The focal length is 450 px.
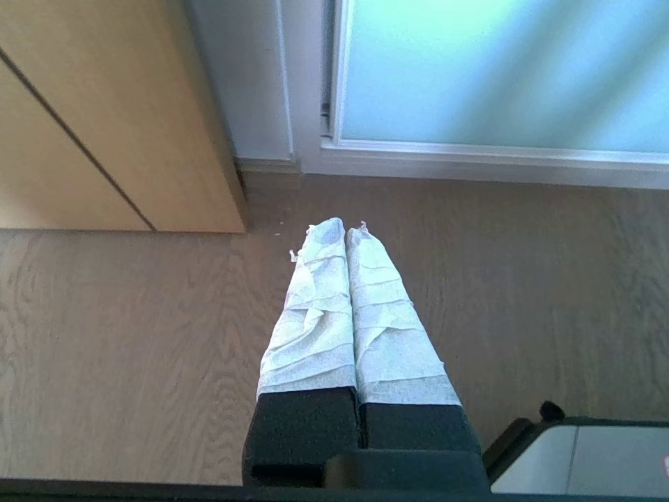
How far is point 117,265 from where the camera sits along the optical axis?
2.338 ft

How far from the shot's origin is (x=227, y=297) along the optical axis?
0.708 metres

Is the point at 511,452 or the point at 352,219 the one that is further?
the point at 352,219

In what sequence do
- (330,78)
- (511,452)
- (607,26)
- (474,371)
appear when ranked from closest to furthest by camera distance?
(511,452) → (607,26) → (330,78) → (474,371)

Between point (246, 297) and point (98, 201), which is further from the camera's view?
point (246, 297)

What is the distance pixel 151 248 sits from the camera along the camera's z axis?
0.727 meters

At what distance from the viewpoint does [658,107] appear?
650 mm

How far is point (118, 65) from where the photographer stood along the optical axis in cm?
37.3

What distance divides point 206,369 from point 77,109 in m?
0.400

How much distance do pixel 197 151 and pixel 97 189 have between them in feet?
0.605

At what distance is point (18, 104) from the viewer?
417 millimetres

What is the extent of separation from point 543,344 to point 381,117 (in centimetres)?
42.6

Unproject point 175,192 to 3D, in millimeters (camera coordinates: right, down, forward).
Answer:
(-213, -78, 595)

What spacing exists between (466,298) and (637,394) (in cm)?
27.8

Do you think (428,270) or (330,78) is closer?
(330,78)

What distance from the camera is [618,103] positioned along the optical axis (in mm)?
645

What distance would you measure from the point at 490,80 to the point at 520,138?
0.156 m

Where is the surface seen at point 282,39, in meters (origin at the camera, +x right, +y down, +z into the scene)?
(-0.059, -0.236, 0.507)

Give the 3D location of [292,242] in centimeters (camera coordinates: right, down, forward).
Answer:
(-7.1, -1.3, 75.0)

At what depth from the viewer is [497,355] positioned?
0.711 m

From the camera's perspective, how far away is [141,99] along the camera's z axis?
1.365 feet

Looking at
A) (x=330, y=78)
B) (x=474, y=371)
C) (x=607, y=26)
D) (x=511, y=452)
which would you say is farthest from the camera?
(x=474, y=371)

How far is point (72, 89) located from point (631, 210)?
0.857 metres
